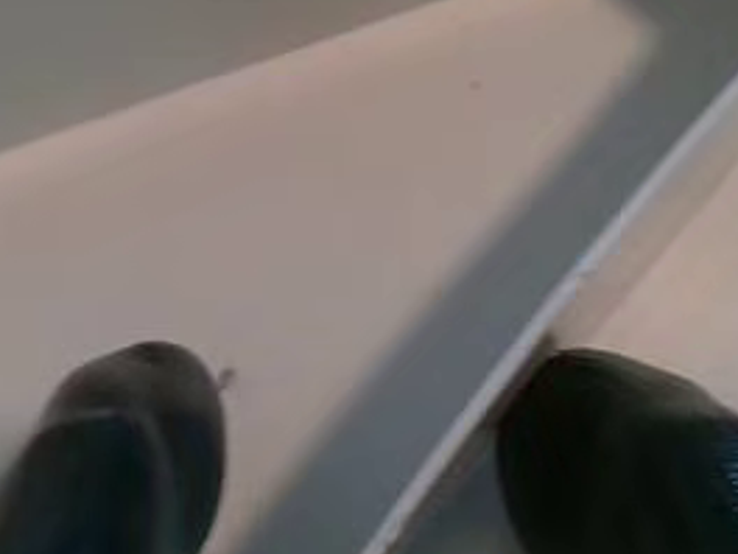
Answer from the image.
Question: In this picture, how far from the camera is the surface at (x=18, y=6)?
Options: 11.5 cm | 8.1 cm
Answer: 11.5 cm

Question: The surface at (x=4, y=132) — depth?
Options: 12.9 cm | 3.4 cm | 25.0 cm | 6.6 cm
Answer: 12.9 cm

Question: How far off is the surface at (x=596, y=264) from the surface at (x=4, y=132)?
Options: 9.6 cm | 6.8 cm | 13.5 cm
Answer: 6.8 cm

